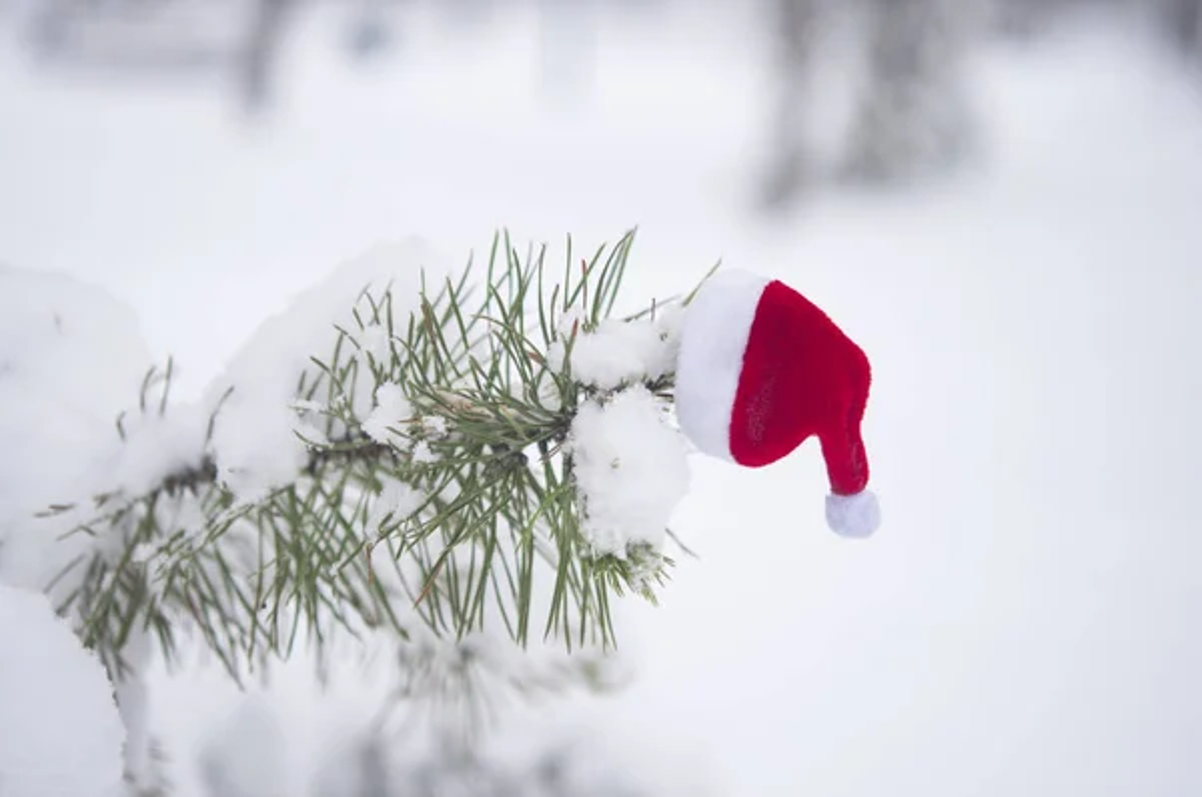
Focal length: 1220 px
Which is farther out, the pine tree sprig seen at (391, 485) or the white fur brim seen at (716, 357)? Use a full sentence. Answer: Of the pine tree sprig seen at (391, 485) and the white fur brim seen at (716, 357), the more remote from the camera is the pine tree sprig.
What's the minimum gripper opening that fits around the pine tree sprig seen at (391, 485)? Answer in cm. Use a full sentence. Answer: Width-wise, the pine tree sprig seen at (391, 485) comes in at 13.3cm.
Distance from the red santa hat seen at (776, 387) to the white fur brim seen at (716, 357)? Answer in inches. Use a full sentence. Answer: The red santa hat seen at (776, 387) lies at a distance from the white fur brim seen at (716, 357) of about 1.0in.
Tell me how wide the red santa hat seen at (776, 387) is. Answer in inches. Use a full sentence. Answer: To grasp the red santa hat seen at (776, 387), the gripper must open about 2.5in.
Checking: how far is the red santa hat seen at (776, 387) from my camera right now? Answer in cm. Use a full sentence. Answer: The red santa hat seen at (776, 387) has a depth from the camera of 41.2cm.
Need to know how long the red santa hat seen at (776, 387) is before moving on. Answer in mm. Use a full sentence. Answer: Physically, the red santa hat seen at (776, 387) is about 99mm in length.
